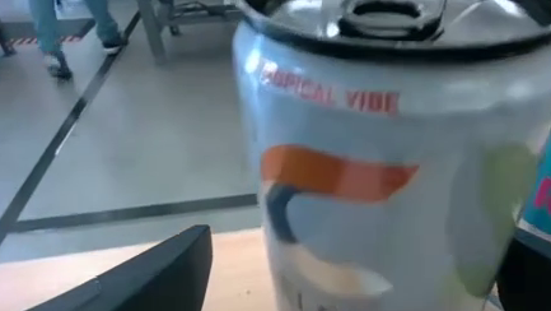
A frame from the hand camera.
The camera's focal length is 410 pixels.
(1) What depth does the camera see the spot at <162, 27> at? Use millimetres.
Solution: 2959 millimetres.
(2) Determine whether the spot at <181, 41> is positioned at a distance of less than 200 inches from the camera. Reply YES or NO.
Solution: YES.
